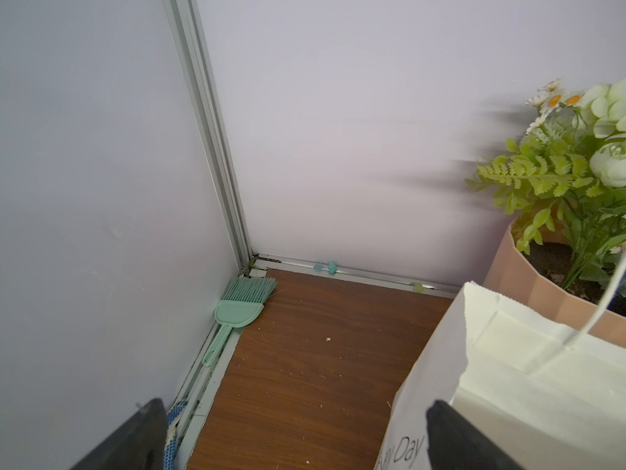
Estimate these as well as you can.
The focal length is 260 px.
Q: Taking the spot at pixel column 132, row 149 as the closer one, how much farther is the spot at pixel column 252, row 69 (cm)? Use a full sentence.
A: How much farther the spot at pixel column 252, row 69 is than the spot at pixel column 132, row 149 from the camera: 8.8 centimetres.
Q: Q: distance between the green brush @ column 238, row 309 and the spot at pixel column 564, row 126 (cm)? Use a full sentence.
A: The green brush @ column 238, row 309 and the spot at pixel column 564, row 126 sit about 51.4 centimetres from each other.
